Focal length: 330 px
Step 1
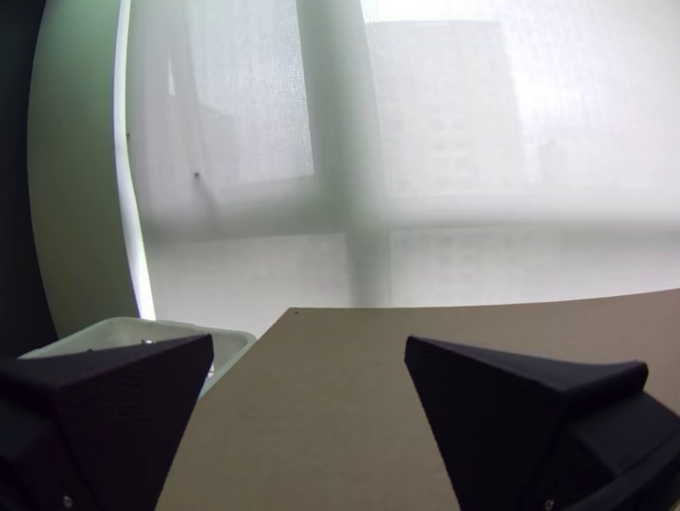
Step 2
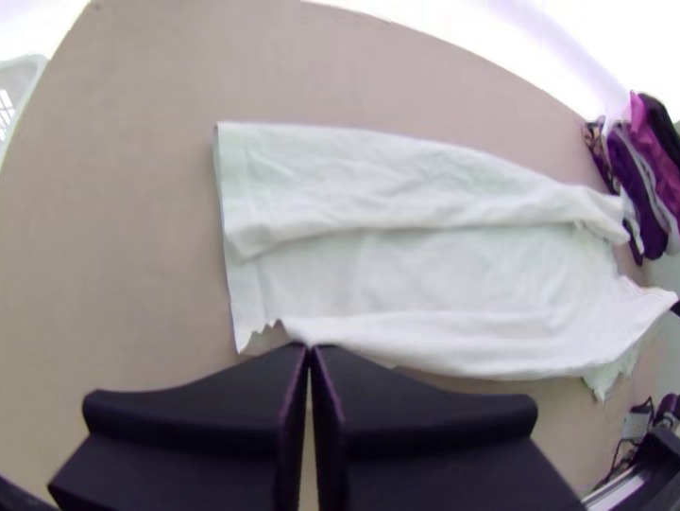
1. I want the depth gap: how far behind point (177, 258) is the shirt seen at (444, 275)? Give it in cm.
6.9 centimetres
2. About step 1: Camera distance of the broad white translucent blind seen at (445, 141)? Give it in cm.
55.9 centimetres
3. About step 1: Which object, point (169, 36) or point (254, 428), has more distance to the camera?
Point (169, 36)
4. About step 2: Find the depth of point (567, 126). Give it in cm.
49.7 centimetres
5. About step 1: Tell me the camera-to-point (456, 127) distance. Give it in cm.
54.9 centimetres
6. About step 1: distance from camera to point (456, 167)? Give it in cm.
56.7 centimetres
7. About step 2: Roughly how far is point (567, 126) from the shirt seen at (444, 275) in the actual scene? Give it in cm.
50.7 centimetres
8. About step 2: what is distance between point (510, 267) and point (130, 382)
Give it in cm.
36.4 centimetres
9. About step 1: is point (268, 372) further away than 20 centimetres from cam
Yep
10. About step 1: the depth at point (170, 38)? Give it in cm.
56.7 centimetres
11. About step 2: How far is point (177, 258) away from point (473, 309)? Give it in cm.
25.7 centimetres
